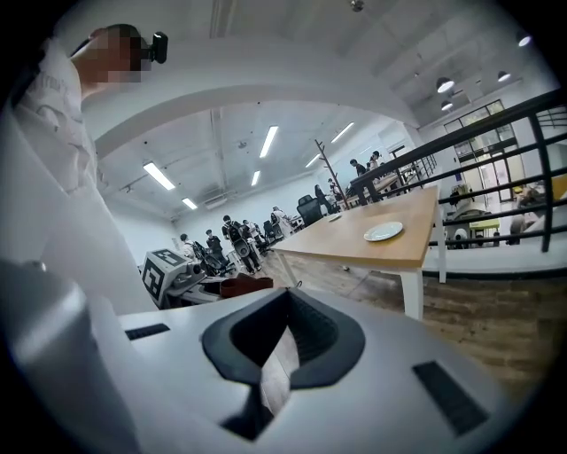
Tell me which of the surface at column 283, row 179 and the surface at column 182, row 144 sits nearer to the lens.
Answer: the surface at column 182, row 144
Compute the depth of the surface at column 372, row 197 in camera coordinates. Answer in m.
Answer: 1.1 m
Less than 5 m from the camera: is that where the surface at column 250, row 265 is? Return a boolean.
Answer: true
Depth-wise, which is further back, the surface at column 177, row 175 or the surface at column 179, row 199?
Answer: the surface at column 179, row 199
